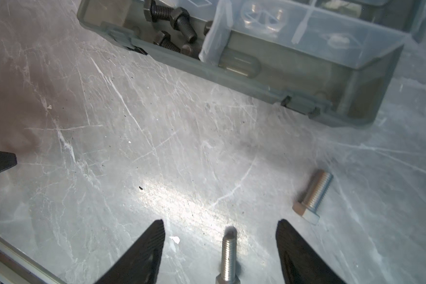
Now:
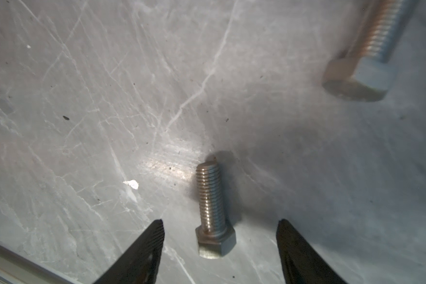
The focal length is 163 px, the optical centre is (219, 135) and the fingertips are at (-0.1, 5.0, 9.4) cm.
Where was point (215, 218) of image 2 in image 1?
[230, 272]
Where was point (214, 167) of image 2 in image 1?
[234, 240]
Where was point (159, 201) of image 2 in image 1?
[191, 254]
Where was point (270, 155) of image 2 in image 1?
[264, 237]
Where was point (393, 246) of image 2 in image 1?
out of view
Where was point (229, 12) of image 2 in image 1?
[251, 161]
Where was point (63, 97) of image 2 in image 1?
[143, 175]
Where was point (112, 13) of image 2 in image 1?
[189, 142]
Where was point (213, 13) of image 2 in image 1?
[243, 159]
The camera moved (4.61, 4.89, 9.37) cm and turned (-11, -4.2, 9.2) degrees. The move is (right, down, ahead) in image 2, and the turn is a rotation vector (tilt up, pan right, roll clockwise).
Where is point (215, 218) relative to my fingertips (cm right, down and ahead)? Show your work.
Match in image 1: (230, 272)
Lens distortion: small
With the camera's turn undone = (230, 272) rotated by (11, 4.2, -9.2) degrees = (257, 223)
Parallax in x = 257 - 215 = 42 px
Pixels from centre = 257 - 219 = 38 px
Depth = (focal length * move right - pixels from centre * move ahead) / parallax = (163 * 4.61 - 38 * 9.37) / 42 = (751.43 - 356.06) / 42 = 395.37 / 42 = 9.4 cm
Right of the camera ≈ -0.3 cm
Down from the camera ≈ 4.5 cm
From the fingertips = (right, down, depth) - fingertips = (-0.3, 4.5, 9.4) - (-0.1, 5.0, 9.4) = (-0.2, -0.5, 0.0) cm
Between the fingers? yes
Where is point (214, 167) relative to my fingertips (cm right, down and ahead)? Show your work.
Match in image 1: (234, 240)
Lens distortion: small
With the camera's turn undone = (234, 240) rotated by (11, 4.2, -9.2) degrees = (257, 197)
Parallax in x = 257 - 214 = 43 px
Pixels from centre = 257 - 219 = 38 px
Depth = (focal length * move right - pixels from centre * move ahead) / parallax = (163 * 4.61 - 38 * 9.37) / 43 = (751.43 - 356.06) / 43 = 395.37 / 43 = 9.2 cm
Right of the camera = (x - centre x) * depth / focal length = (214 - 219) * 9.2 / 163 = -0.3 cm
Down from the camera = (y - centre y) * depth / focal length = (167 - 135) * 9.2 / 163 = 1.8 cm
From the fingertips = (right, down, depth) - fingertips = (-0.3, 1.8, 9.2) - (-0.1, 5.0, 9.4) = (-0.2, -3.2, -0.2) cm
Between the fingers? no
